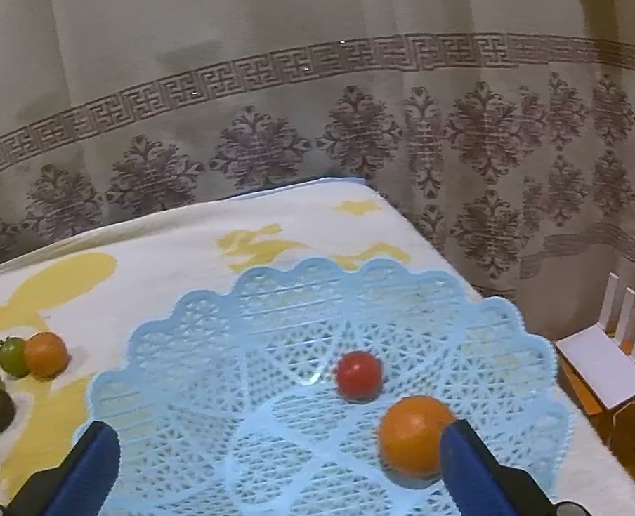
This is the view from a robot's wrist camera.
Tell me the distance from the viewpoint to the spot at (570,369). Roughly 80.8 centimetres
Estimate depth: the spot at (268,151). Roughly 61.3 centimetres
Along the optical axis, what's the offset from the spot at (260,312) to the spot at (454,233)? Roughly 40.4 centimetres
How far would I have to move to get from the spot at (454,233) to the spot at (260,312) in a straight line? Roughly 48.2 centimetres
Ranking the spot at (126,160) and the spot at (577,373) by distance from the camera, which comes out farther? The spot at (577,373)
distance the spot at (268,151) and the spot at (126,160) Roughly 20.3 centimetres
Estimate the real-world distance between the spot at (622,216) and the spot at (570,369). Roughly 34.9 centimetres
